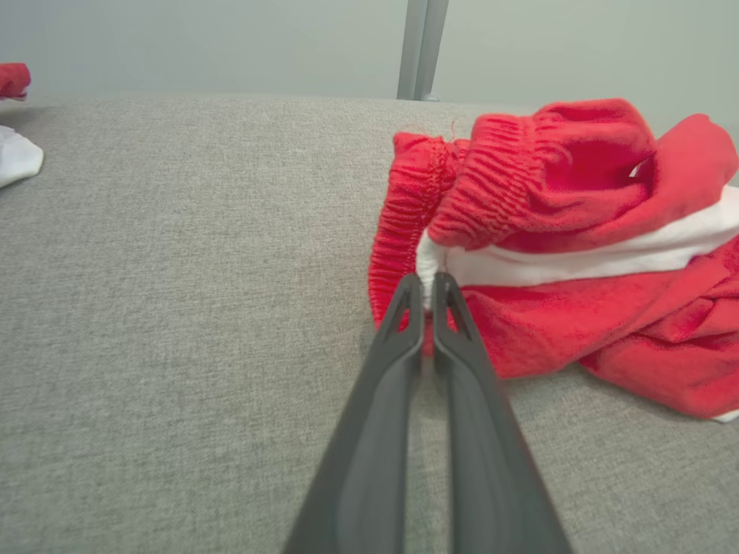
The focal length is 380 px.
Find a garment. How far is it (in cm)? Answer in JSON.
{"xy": [667, 308], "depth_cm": 14.4}
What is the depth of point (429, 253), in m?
0.103
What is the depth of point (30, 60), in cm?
47.1
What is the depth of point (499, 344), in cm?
12.2
